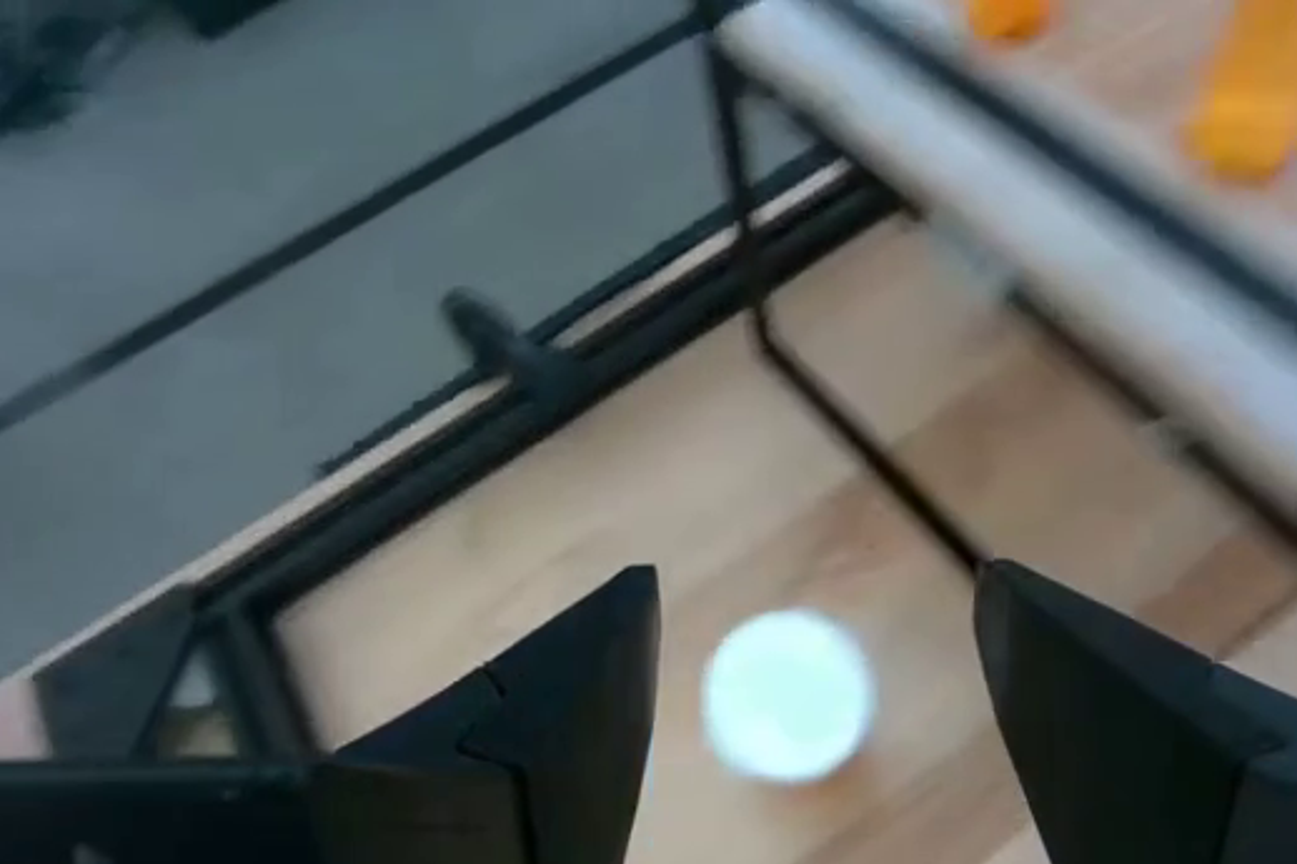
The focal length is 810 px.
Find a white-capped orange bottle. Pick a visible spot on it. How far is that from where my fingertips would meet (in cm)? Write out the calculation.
Where the fingertips would meet: pixel (817, 600), depth ≈ 11.0 cm
White-capped orange bottle: pixel (789, 697), depth ≈ 21.6 cm
Ahead = object depth - fingertip depth = 21.6 - 11.0 = 10.6 cm
Right of the fingertips ≈ 0.3 cm
Down from the fingertips ≈ 4.5 cm
Straight-line distance = √(ahead² + right² + down²) = √(10.6² + 0.3² + 4.5²) = 11.5 cm
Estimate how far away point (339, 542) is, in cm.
32.0
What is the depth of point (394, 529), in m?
0.33
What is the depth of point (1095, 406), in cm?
32.4
